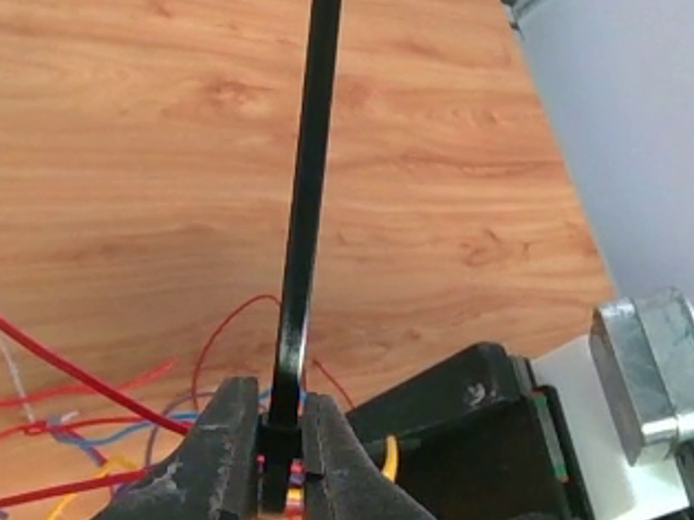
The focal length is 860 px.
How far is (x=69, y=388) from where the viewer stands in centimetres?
43.1

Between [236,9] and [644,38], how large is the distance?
416mm

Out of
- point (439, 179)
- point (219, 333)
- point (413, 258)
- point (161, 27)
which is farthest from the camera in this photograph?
point (439, 179)

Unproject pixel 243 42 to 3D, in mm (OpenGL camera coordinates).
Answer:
(-74, 153, -613)

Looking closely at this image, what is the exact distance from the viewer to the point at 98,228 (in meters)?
0.480

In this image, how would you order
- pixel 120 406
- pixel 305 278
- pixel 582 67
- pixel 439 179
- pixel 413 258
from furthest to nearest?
pixel 582 67 > pixel 439 179 > pixel 413 258 > pixel 120 406 > pixel 305 278

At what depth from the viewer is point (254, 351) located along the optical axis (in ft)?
1.686

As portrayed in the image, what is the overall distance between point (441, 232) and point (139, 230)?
0.257m

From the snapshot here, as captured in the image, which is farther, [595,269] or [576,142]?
[576,142]

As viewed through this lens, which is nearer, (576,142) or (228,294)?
(228,294)

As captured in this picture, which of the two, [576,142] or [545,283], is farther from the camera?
[576,142]

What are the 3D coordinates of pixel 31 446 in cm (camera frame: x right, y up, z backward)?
(-15.5, -9.1, -40.8)

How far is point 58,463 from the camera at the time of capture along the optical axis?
1.351 ft

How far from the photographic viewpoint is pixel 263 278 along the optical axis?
1.771 ft

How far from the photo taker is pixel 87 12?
0.536 metres

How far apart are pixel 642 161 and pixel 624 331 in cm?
63.9

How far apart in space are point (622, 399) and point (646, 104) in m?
0.652

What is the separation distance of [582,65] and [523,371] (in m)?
0.665

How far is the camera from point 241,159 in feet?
1.866

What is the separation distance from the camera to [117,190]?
498mm

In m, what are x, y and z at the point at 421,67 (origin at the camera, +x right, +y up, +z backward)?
(0.061, 0.161, -0.736)

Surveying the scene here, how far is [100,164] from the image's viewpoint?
0.497 meters

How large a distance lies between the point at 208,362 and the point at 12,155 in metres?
0.159
